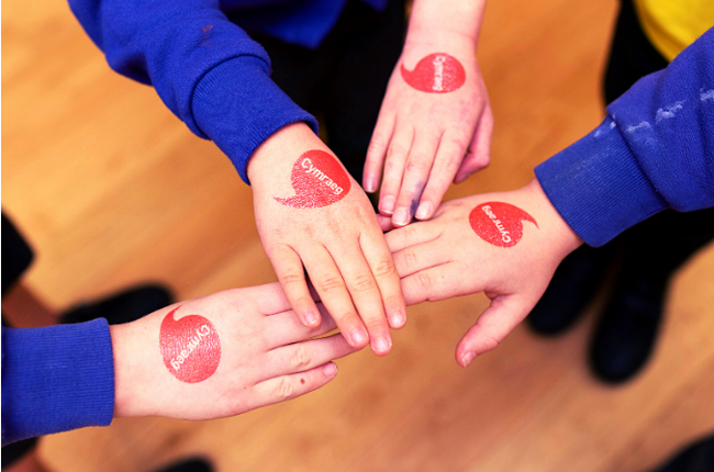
The range from the camera to the black shoe near <628, 325> is 71.0 cm.
In reality, the red temporary tattoo near <189, 347> is 4.1 cm wide.
Between the red temporary tattoo near <189, 347> and the black shoe near <628, 325>, the distance is 46.6 cm.
